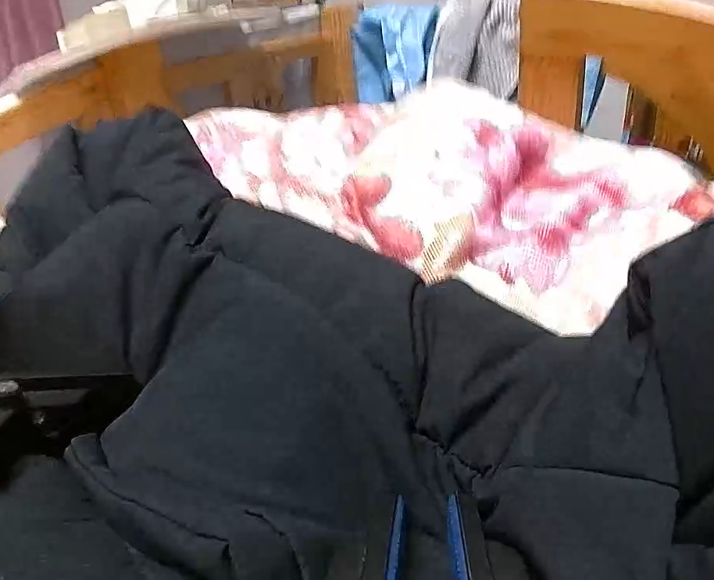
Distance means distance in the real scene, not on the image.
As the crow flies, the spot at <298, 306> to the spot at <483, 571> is 94 mm.
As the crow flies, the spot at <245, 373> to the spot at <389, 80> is 748 mm.
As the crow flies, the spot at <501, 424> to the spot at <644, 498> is 45 mm.
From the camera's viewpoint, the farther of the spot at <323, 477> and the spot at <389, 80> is the spot at <389, 80>.
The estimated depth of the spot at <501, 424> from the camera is 122 mm.
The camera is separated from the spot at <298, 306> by 145 mm.
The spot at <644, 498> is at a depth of 87 mm.
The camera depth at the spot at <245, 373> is 128 mm.
